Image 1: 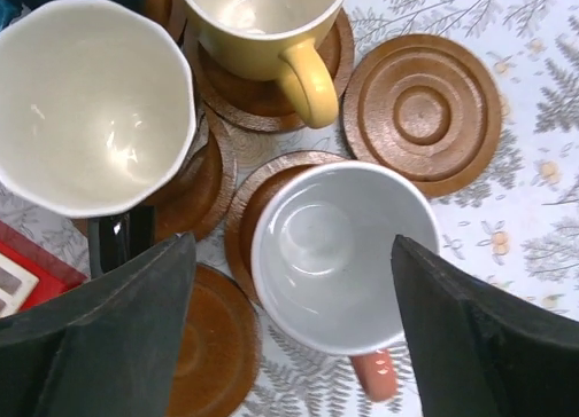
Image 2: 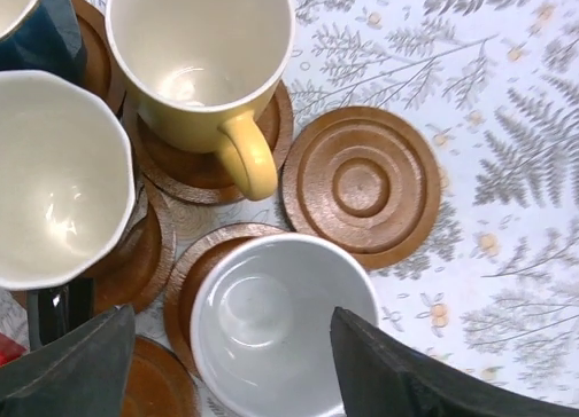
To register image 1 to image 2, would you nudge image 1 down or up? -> down
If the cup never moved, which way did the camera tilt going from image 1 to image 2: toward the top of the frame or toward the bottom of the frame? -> toward the top of the frame
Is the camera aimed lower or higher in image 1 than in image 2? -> lower
